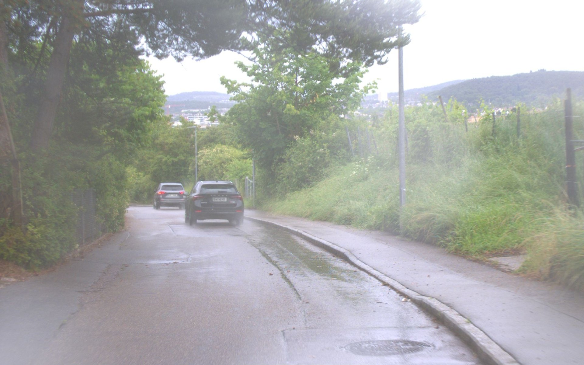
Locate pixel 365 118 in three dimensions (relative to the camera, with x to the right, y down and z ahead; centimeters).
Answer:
(312, -246, 4288)

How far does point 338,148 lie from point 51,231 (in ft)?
89.6

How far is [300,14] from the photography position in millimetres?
16613

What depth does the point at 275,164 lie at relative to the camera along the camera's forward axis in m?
46.4

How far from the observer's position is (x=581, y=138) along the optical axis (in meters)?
19.4

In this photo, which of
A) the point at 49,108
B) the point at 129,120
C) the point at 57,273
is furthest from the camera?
the point at 129,120

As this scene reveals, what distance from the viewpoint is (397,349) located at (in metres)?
8.88

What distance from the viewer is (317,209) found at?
34395 millimetres

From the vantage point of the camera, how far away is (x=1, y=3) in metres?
16.3

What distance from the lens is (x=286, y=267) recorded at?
18067mm

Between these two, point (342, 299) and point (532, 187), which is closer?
point (342, 299)

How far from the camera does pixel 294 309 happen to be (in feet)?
37.9

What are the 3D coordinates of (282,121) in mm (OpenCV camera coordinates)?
(-362, -2564, 46882)

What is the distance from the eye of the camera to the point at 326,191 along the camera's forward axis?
38.2 metres

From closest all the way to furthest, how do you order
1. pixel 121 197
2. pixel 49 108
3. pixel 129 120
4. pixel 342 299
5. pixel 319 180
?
pixel 342 299 → pixel 49 108 → pixel 129 120 → pixel 121 197 → pixel 319 180

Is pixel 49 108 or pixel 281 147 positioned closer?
pixel 49 108

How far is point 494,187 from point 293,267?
436 cm

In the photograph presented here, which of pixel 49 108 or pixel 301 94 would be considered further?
pixel 301 94

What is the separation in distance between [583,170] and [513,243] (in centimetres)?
212

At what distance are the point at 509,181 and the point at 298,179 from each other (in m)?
26.4

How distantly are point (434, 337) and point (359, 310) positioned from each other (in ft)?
7.58

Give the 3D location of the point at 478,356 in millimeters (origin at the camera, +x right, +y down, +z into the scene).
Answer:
(1539, 1439, 8508)

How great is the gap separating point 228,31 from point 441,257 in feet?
19.4
